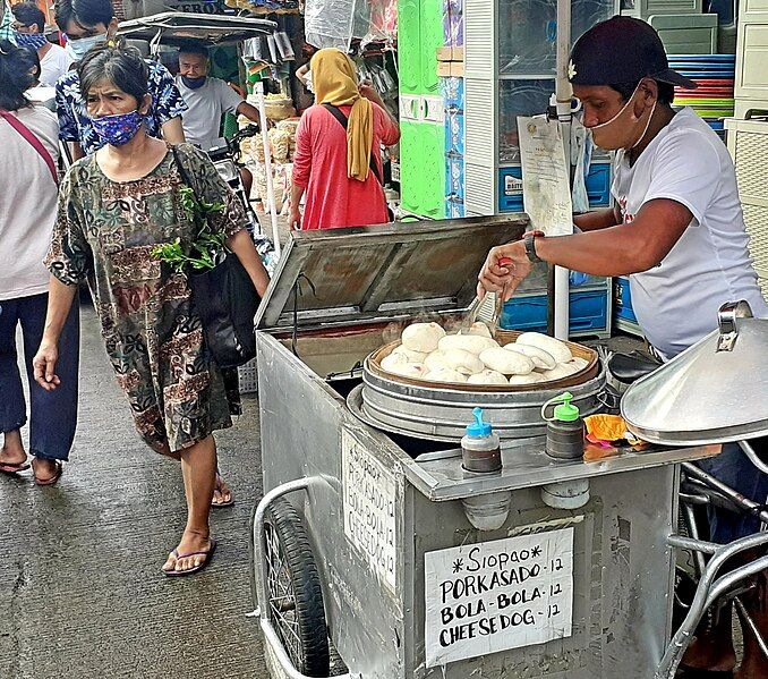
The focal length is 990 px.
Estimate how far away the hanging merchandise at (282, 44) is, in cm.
871.9
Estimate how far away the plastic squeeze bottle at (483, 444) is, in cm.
178.2
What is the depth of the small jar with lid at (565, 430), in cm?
184.8
